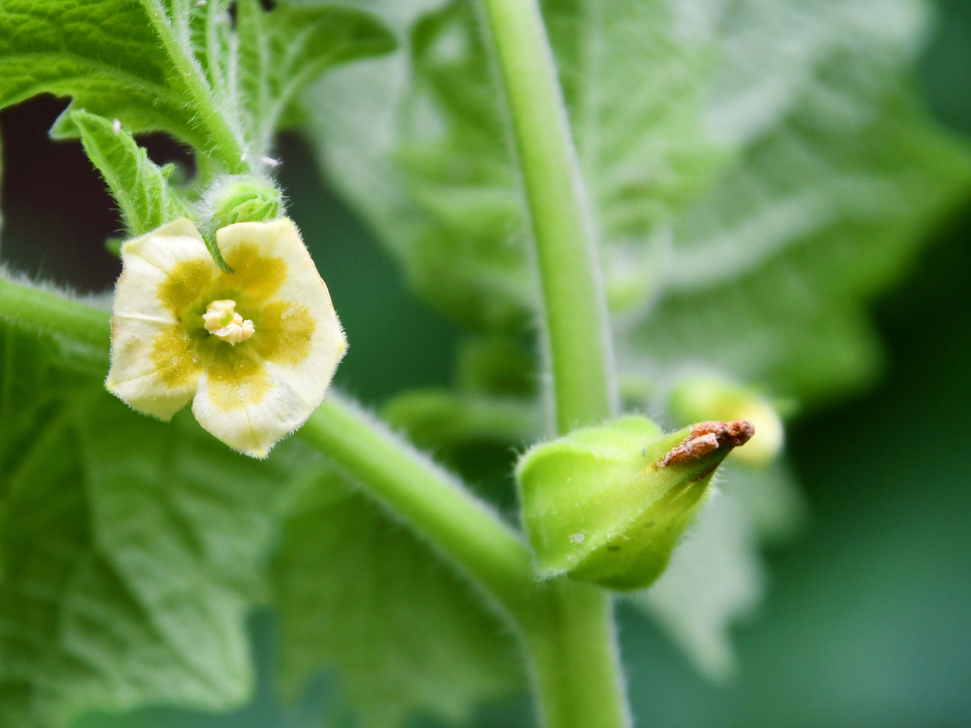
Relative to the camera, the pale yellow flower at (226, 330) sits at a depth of 11 cm.
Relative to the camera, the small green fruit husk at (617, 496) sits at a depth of 12 cm.
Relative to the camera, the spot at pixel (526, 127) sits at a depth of 14 cm.
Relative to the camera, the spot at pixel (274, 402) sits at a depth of 11 cm.
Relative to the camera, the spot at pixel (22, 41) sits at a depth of 12 cm.
